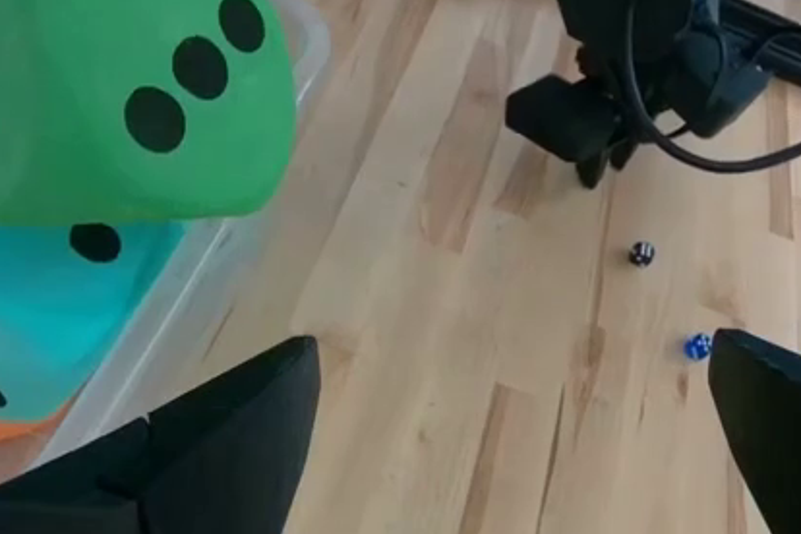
If a radar at the camera scanned the scene, which of the foam dice at (101,70) or the small blue die at (695,351) would give the longer echo delay?
The small blue die

If this photo were mirrored horizontally, which would appear on the right, the small blue die at (695,351) or the foam dice at (101,70)?
The foam dice

Cropping steadily from the right border, which object starts losing pixels first: the foam dice at (101,70) or the small blue die at (695,351)?
The small blue die

Suppose a depth-based mist overlay is applied to the picture. Which of the small blue die at (695,351) or the foam dice at (101,70) would be hidden less by the mist?
The foam dice

